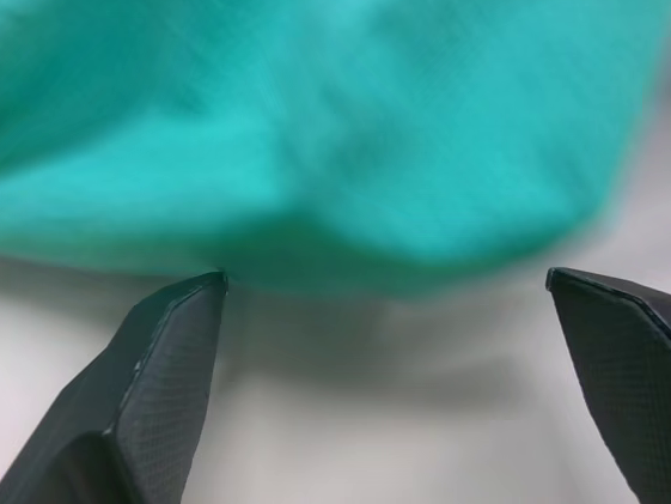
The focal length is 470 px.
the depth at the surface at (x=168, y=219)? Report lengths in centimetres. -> 8.4 centimetres
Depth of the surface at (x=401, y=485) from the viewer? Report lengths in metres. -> 0.098 metres
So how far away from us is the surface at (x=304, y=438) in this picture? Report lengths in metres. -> 0.104 metres
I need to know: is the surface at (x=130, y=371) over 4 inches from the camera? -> no
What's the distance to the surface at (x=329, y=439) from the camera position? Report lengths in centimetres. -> 10.4 centimetres
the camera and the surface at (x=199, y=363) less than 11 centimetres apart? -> yes
